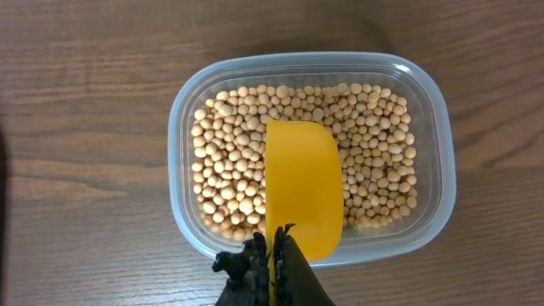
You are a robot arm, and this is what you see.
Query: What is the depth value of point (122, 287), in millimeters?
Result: Roughly 228 mm from the viewpoint.
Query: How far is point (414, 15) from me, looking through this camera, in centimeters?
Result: 26.2 cm.
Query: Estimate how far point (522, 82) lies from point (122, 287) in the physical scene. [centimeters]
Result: Close to 36.1 cm.
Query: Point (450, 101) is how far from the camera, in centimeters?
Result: Estimated at 25.7 cm.
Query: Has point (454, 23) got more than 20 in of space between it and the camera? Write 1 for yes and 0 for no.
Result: 0
